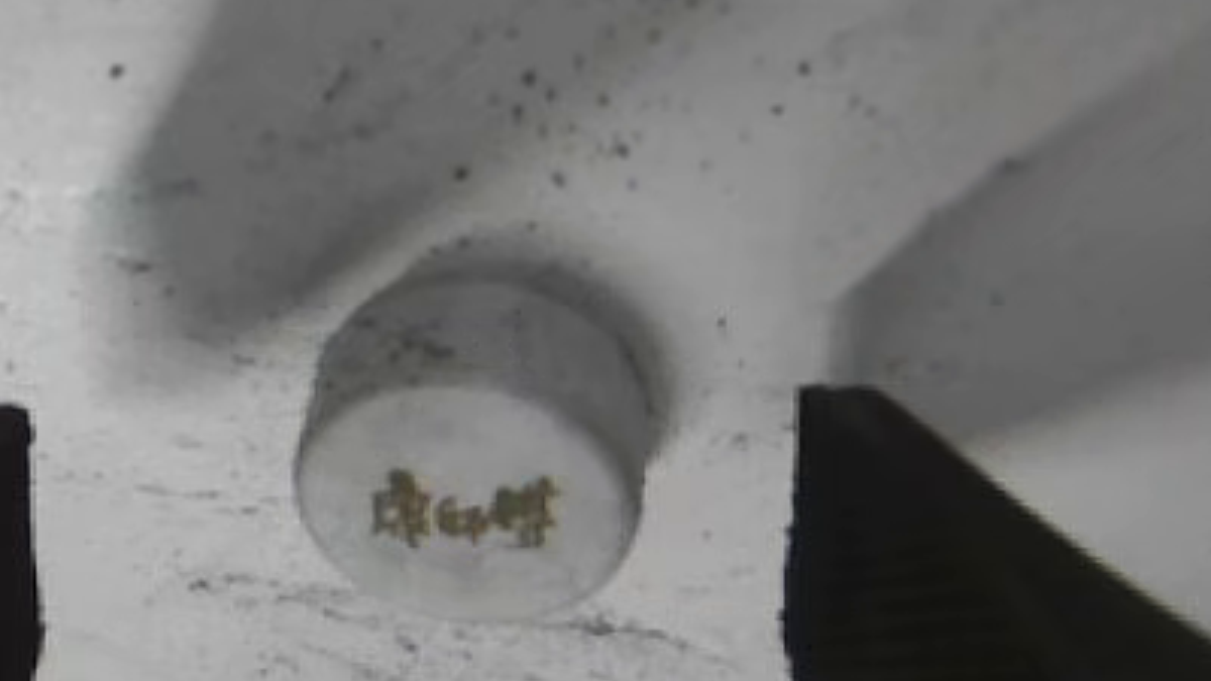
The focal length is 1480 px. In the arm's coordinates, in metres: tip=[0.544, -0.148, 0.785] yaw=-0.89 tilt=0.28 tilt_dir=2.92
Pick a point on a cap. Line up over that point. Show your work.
Cap: at (476, 443)
Spot straight below the gripper: (417, 510)
Gap right in the picture ~ 0.004 m
Gap up in the picture ~ 0.008 m
Picture right, in the arm's axes = (cos(yaw), sin(yaw)) = (cos(-0.89), sin(-0.89)) = (0.629, -0.777)
Picture up, in the arm's axes = (-sin(yaw), cos(yaw)) = (0.777, 0.629)
Move = gap right * picture right + gap up * picture up = 0.004 * (0.629, -0.777) + 0.008 * (0.777, 0.629) = (0.009, 0.002) m
Target = tip + move = (0.544, -0.148) + (0.009, 0.002) = (0.553, -0.146) m
Length of the move = sqrt(0.009**2 + 0.002**2) = 0.009 m
Lined up before the move (within 0.02 m)? 0.009 < 0.02, so yes
